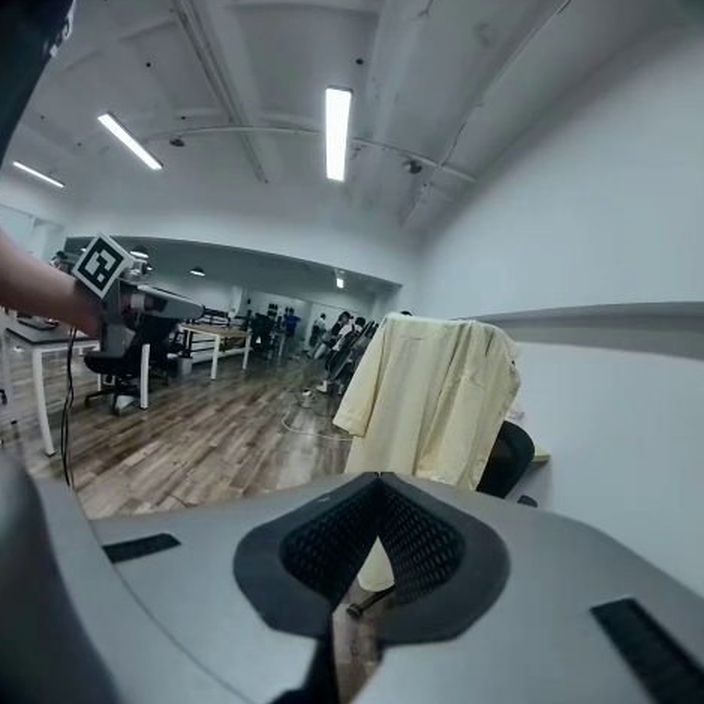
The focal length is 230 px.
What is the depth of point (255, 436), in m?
2.000
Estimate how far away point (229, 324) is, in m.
4.479
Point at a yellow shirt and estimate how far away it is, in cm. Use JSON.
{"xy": [430, 397], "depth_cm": 41.3}
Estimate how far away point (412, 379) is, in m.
0.450
